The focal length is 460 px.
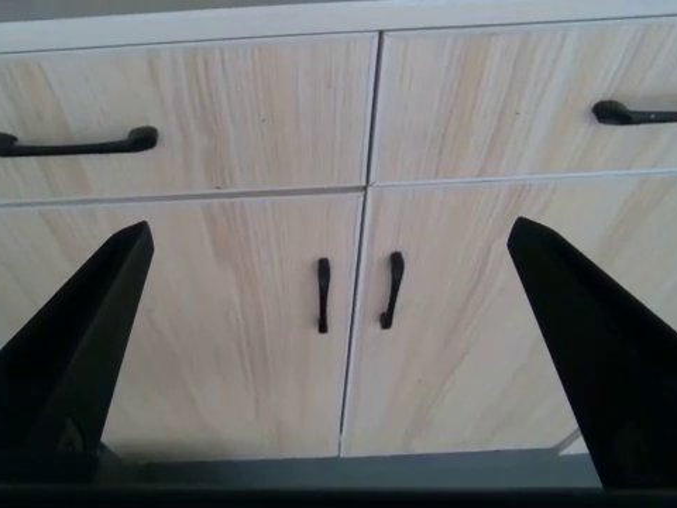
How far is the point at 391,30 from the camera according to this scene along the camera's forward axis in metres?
0.26

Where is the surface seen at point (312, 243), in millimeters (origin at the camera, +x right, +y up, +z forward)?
(-24, 9, 402)

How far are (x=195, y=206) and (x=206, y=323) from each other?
19.4 cm

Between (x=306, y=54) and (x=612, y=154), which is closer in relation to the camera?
(x=306, y=54)

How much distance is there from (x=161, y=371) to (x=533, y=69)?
53.6 cm

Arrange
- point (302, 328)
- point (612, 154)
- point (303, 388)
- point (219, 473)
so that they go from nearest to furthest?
point (612, 154), point (302, 328), point (303, 388), point (219, 473)

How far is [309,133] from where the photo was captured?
0.31 meters

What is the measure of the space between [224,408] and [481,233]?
513 millimetres

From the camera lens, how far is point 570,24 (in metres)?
0.27

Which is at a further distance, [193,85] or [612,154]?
[612,154]

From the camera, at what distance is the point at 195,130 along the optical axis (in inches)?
11.36

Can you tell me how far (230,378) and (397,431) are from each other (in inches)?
16.33

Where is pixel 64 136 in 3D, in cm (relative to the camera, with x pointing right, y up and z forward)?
(-17.4, 7.5, 27.8)

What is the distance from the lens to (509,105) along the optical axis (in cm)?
31.9

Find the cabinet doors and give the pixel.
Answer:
(232,325)

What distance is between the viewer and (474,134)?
13.18 inches

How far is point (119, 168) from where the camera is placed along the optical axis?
11.93 inches

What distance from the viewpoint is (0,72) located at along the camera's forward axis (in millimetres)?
237
